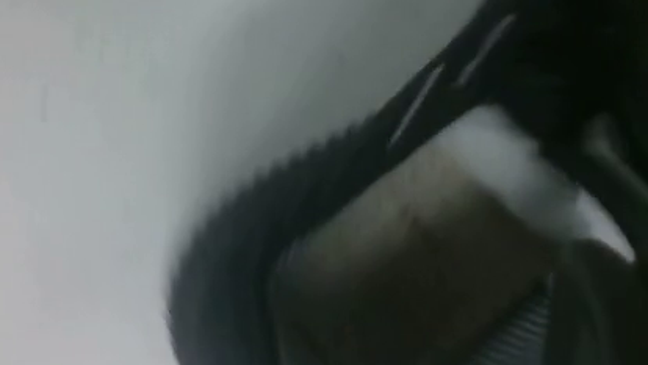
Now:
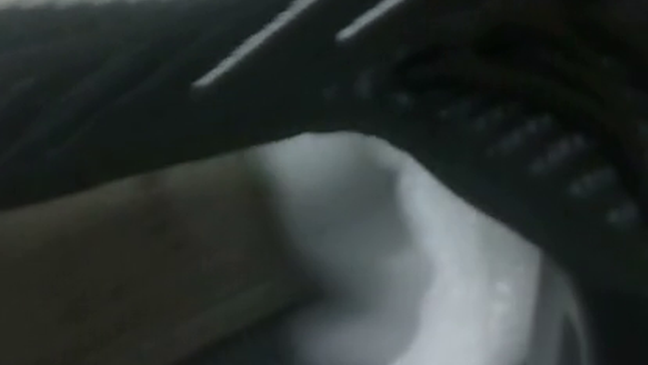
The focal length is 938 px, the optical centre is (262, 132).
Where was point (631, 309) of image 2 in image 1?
on the gripper
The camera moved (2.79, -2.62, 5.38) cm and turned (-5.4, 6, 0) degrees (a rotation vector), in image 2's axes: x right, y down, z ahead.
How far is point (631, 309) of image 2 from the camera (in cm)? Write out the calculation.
Match in image 1: it moves with the camera, so can't triangulate
Estimated depth ≈ 9.7 cm
